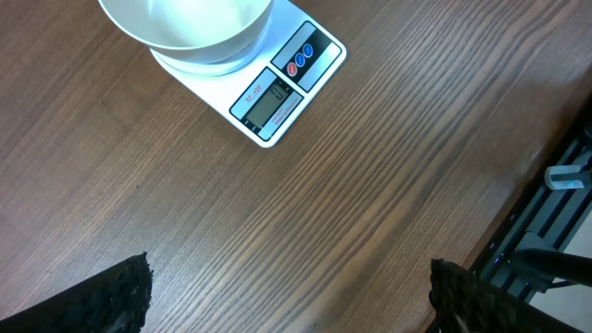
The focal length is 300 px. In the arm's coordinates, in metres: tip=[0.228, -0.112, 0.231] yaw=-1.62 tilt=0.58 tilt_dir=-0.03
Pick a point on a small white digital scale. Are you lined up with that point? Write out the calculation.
Small white digital scale: at (260, 87)
Where the gripper would land: (297, 223)
Gap right in the picture ≈ -0.042 m
Gap up in the picture ≈ 0.150 m
Picture right, in the arm's axes = (cos(yaw), sin(yaw)) = (cos(-1.62), sin(-1.62)) = (-0.049, -0.999)
Picture up, in the arm's axes = (-sin(yaw), cos(yaw)) = (0.999, -0.049)
Move = gap right × picture right + gap up × picture up = -0.042 × (-0.049, -0.999) + 0.150 × (0.999, -0.049) = (0.152, 0.035) m
Goal = tip + move = (0.228, -0.112) + (0.152, 0.035) = (0.380, -0.077) m
Length of the move = √(0.152² + 0.035²) = 0.156 m
Lined up (within 0.02 m)? 0.156 ≥ 0.02, so no
